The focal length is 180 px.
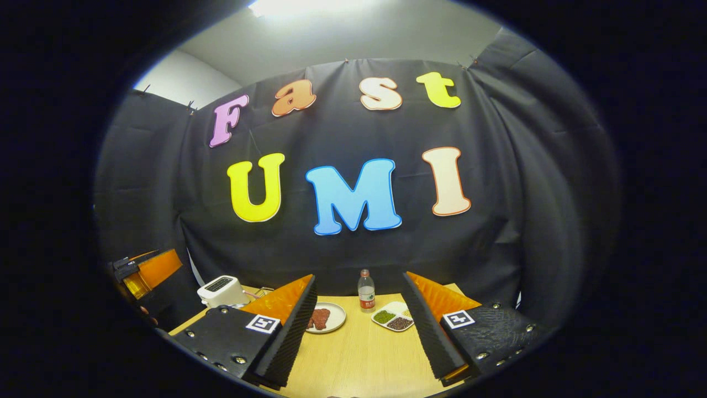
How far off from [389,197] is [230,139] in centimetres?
87.2

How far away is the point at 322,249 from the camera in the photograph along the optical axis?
2.356ft

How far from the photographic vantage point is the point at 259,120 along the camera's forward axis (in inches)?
27.74

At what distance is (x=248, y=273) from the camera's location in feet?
2.328

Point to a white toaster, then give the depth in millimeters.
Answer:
(221, 290), 446 millimeters

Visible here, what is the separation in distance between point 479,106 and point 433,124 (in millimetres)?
350

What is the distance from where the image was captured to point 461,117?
2.067ft

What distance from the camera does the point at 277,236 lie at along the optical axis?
28.51 inches

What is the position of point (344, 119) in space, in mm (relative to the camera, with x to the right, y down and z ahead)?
(-41, -413, 693)

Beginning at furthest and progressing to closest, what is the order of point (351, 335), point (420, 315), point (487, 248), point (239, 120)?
1. point (239, 120)
2. point (487, 248)
3. point (351, 335)
4. point (420, 315)

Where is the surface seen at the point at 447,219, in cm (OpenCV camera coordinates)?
(38.0, 7.7, 65.1)

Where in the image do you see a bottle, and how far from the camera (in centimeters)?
(365, 291), 56.0 centimeters

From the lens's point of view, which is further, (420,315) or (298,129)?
(298,129)

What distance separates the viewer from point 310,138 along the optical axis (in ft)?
2.315

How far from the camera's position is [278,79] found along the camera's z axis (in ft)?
2.272

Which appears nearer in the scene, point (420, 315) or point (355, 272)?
point (420, 315)

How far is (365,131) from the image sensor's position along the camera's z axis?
0.686 m

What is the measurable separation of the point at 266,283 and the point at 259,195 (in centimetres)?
50.1

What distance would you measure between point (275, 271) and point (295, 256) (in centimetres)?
15.4

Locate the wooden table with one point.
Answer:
[359, 354]
